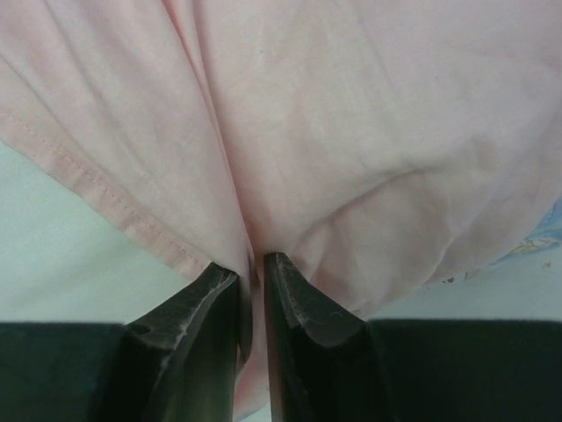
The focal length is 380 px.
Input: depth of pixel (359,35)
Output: About 13.7 cm.
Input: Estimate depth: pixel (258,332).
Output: About 13.3 cm.
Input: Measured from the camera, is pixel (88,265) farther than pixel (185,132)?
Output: Yep.
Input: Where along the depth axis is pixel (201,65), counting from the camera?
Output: About 13.2 cm.
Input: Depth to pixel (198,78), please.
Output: About 13.2 cm.
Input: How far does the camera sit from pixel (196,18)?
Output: About 13.1 cm.
